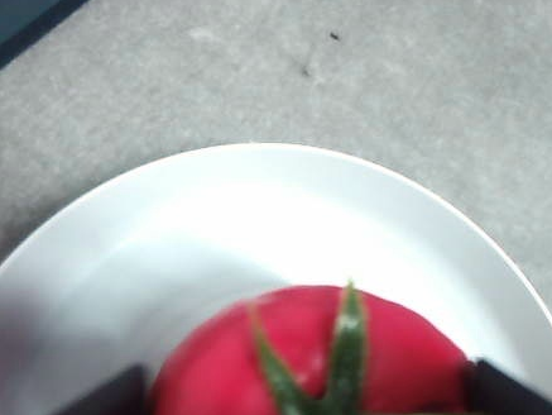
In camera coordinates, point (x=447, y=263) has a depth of 20 centimeters.
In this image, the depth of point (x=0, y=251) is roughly 18 centimeters.
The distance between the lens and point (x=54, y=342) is 16 centimeters.
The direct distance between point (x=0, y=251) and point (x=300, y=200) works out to 9 centimeters.
